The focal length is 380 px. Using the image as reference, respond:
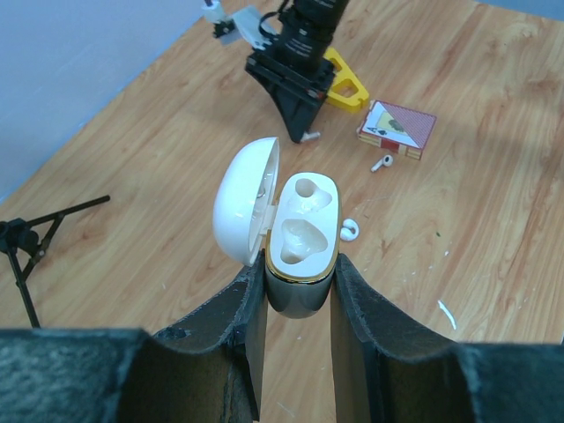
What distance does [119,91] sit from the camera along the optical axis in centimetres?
65.1

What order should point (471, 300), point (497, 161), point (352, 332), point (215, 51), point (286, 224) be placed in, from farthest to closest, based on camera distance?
point (215, 51)
point (497, 161)
point (471, 300)
point (286, 224)
point (352, 332)

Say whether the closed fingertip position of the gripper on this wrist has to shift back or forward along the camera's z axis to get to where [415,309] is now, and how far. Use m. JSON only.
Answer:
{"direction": "forward", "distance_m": 0.257}

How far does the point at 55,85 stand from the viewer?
56.1cm

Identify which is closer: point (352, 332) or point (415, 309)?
point (352, 332)

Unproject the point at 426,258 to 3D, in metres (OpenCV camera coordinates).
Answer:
(0.169, 0.055, 0.433)

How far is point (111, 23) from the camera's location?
590 mm

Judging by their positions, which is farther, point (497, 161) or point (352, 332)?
point (497, 161)

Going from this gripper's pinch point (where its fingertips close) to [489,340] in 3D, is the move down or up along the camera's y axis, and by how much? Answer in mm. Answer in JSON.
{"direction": "down", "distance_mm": 115}

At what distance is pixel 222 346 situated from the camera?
6.5cm

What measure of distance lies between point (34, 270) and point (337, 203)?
19.77 inches

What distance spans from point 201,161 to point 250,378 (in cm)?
48.8

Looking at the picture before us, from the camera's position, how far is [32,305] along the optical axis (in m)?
0.45

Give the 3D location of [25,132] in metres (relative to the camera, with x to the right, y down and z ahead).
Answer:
(-0.359, -0.111, 0.554)

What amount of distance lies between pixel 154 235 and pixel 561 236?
19.55 inches

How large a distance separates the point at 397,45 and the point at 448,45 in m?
0.08

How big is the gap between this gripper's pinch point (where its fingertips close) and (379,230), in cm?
33.0

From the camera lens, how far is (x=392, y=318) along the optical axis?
0.09 m

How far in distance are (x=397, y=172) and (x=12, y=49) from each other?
0.52 metres

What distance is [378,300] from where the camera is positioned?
0.10 meters

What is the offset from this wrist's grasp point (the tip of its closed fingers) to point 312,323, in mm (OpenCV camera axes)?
(26, 105, 267)

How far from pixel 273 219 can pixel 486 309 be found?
0.36m

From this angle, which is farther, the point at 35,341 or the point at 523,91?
the point at 523,91

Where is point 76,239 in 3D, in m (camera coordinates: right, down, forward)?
(-0.270, 0.037, 0.516)

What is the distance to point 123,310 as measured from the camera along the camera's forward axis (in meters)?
0.46

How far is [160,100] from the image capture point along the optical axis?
0.63 m

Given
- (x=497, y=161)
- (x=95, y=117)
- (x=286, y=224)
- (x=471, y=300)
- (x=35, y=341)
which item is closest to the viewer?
(x=35, y=341)
